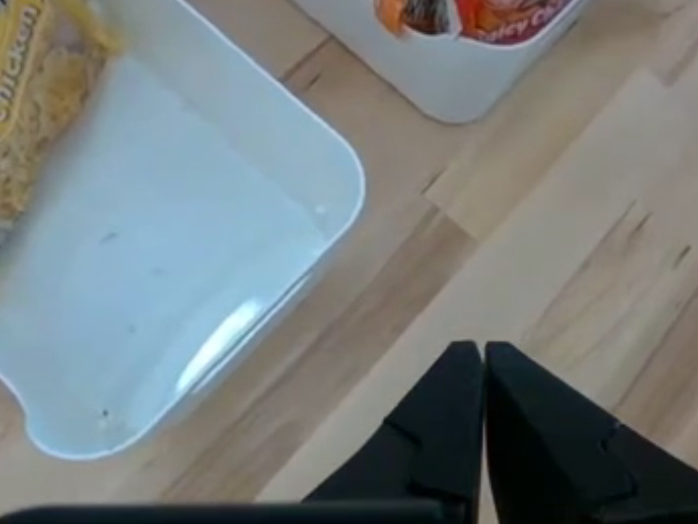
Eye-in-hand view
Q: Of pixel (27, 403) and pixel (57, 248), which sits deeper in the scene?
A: pixel (57, 248)
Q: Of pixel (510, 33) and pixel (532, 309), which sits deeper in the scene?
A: pixel (532, 309)
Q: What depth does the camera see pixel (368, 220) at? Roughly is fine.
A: approximately 13 inches
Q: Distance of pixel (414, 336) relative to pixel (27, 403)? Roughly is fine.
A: approximately 6 inches
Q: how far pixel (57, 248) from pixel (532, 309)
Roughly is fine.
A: approximately 9 inches
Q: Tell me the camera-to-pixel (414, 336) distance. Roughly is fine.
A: approximately 12 inches
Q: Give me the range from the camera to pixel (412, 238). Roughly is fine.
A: approximately 13 inches
